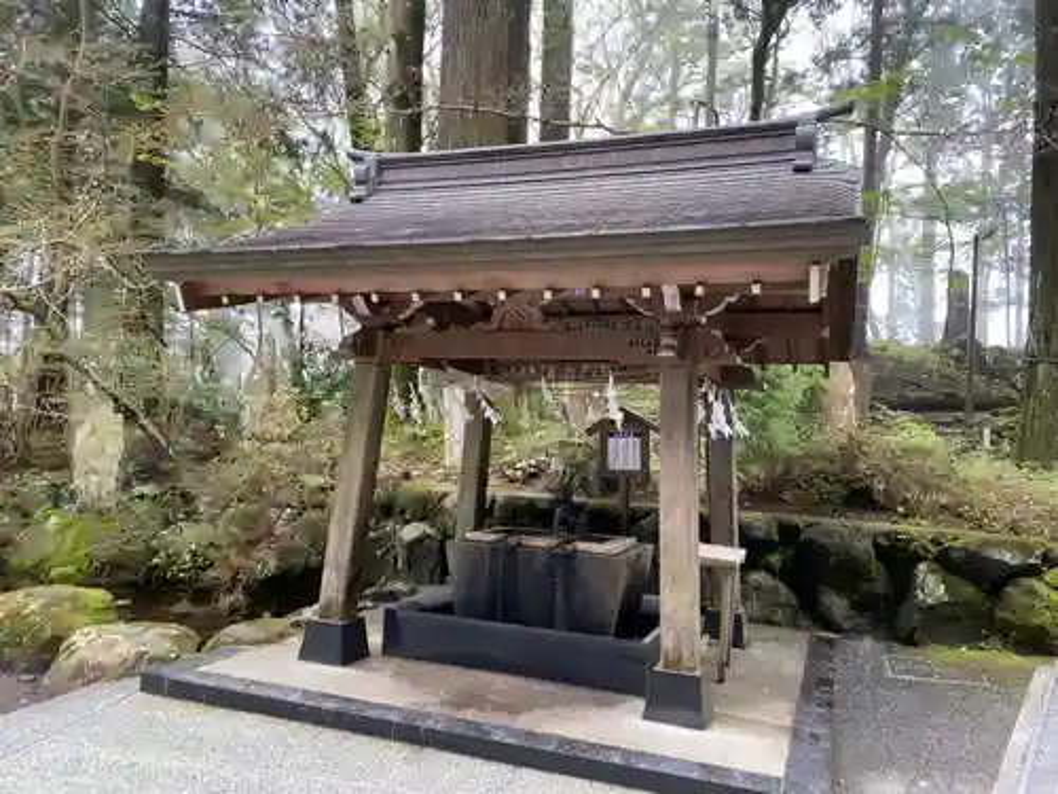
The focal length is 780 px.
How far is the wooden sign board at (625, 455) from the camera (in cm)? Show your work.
Opposite edges: (603, 452), (647, 452)
Real span: about 26.6 cm
Span in pixels = 647 - 603 = 44 px
Distance = focal length * real span / span in pixels = 780 * 26.6 / 44 = 471.5 cm
